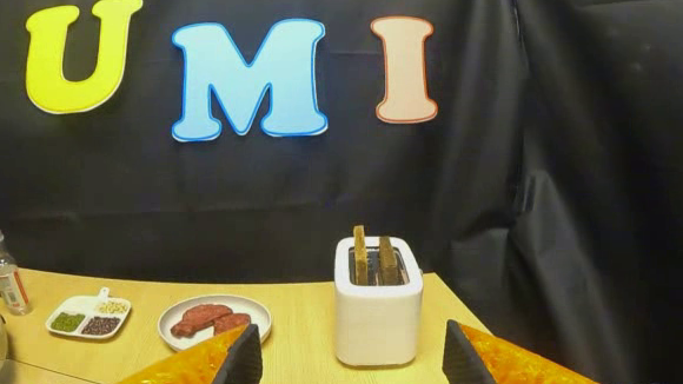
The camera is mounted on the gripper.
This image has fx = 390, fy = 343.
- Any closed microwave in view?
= no
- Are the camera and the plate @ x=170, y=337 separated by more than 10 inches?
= yes
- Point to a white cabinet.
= no white cabinet in this image
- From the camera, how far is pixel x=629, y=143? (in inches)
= 23.5
